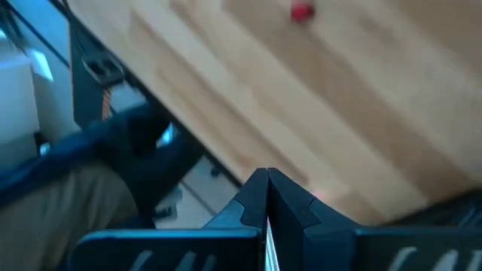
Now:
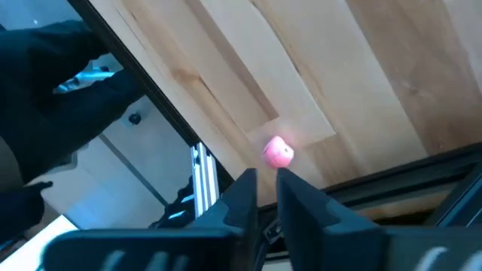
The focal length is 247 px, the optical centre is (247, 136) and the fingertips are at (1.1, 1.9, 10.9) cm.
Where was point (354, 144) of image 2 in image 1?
[369, 198]
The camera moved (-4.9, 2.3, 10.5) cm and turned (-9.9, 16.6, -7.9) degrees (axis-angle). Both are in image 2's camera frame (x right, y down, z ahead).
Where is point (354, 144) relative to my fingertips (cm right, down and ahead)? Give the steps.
Match in image 1: (369, 198)
Lens distortion: small
With the camera's turn undone = (369, 198) rotated by (9.9, -16.6, 7.9) degrees = (281, 160)
Shift in x = 281 - 354 = -73 px
Pixels from centre = 281 - 247 = 34 px
Depth = (focal length * move right - pixels from centre * move ahead) / shift = (247 * (-4.9) - 34 * 10.5) / (-73) = (-1210.3 - 357) / (-73) = -1567.3 / (-73) = 21.5 cm
Right of the camera = (x - centre x) * depth / focal length = (354 - 247) * 21.5 / 247 = 9.3 cm
Down from the camera = (y - centre y) * depth / focal length = (144 - 136) * 21.5 / 247 = 0.7 cm
From the fingertips = (right, down, depth) - fingertips = (9.3, 0.7, 21.5) - (1.1, 1.9, 10.9) = (8.2, -1.2, 10.6) cm
Between the fingers? no
